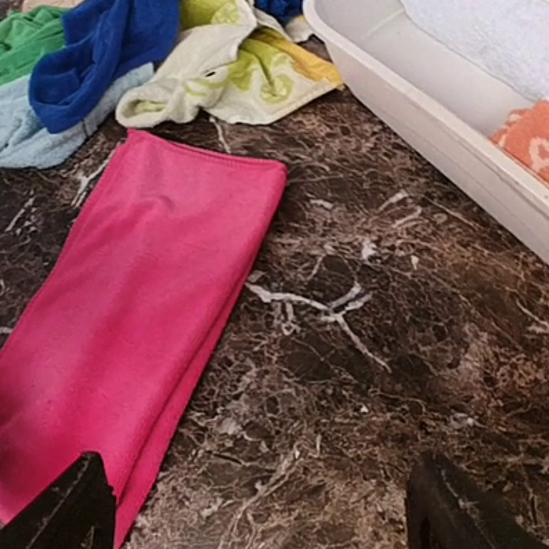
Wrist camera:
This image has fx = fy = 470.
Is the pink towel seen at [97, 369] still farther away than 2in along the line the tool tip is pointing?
Yes
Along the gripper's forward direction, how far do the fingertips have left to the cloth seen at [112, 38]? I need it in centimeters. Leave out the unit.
33.8
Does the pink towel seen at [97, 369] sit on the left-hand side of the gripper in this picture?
Yes
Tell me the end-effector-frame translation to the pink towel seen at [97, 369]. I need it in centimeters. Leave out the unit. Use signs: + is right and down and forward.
[-10.1, 10.6, 15.3]
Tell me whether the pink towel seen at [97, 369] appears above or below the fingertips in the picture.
Above
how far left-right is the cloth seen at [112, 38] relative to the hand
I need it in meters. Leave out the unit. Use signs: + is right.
-0.124
